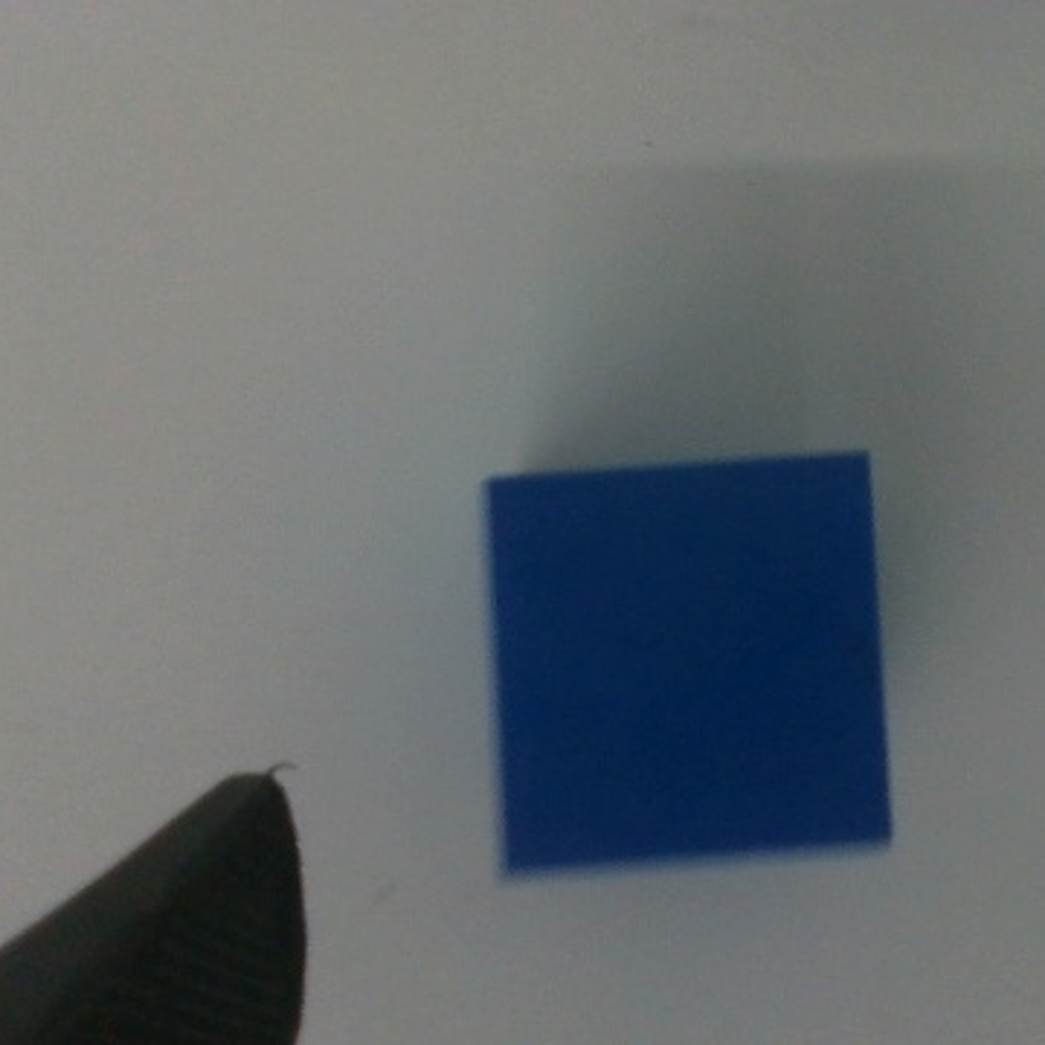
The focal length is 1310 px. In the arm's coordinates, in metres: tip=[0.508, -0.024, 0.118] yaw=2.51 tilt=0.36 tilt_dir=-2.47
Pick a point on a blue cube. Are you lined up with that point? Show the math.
Blue cube: at (686, 666)
Going straight down, the gripper lands at: (652, 759)
Error right in the picture ≈ 0.005 m
Error up in the picture ≈ 0.011 m
Picture right, in the arm's axes = (cos(yaw), sin(yaw)) = (cos(2.51), sin(2.51)) = (-0.807, 0.590)
Picture up, in the arm's axes = (-sin(yaw), cos(yaw)) = (-0.590, -0.807)
Move = error right × picture right + error up × picture up = 0.005 × (-0.807, 0.590) + 0.011 × (-0.590, -0.807) = (-0.011, -0.006) m
Target = tip + move = (0.508, -0.024) + (-0.011, -0.006) = (0.497, -0.030) m
Length of the move = √((-0.011)² + (-0.006)²) = 0.013 m
Lined up (within 0.02 m)? 0.013 < 0.02, so yes
